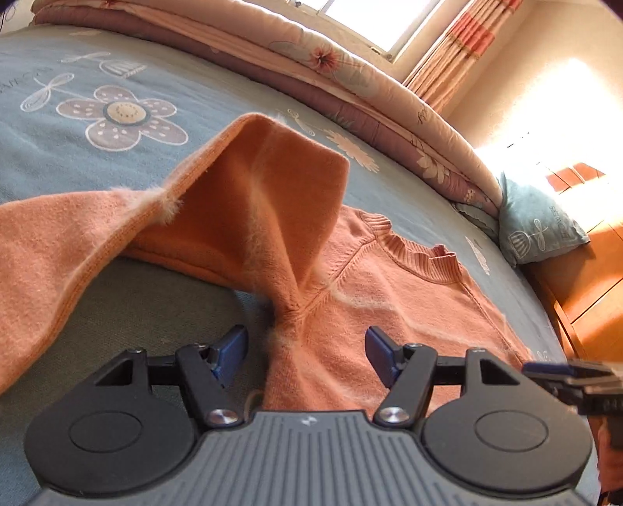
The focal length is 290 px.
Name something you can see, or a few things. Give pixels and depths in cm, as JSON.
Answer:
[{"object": "teal pillow", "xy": [541, 222], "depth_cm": 80.1}]

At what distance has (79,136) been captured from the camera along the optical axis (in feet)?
0.63

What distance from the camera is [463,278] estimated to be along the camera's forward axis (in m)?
0.41

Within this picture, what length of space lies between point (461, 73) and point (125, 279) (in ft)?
8.29

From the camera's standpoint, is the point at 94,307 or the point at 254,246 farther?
the point at 254,246

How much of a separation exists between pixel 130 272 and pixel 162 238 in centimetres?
3.0

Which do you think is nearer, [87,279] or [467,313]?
[87,279]

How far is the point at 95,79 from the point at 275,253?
1.314 feet

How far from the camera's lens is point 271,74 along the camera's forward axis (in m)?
0.63

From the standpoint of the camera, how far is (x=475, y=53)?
155.8cm

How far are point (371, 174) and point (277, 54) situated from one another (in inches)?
16.54

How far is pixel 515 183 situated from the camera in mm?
926

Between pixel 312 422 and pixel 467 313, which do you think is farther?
pixel 467 313

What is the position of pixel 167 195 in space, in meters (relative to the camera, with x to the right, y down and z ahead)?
(-0.070, -0.033, 0.130)

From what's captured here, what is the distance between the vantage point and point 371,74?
658mm

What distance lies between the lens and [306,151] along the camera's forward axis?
17.0 centimetres

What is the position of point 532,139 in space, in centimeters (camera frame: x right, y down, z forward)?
(127.9, -70.5, 117.3)

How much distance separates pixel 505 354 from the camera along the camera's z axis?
344mm
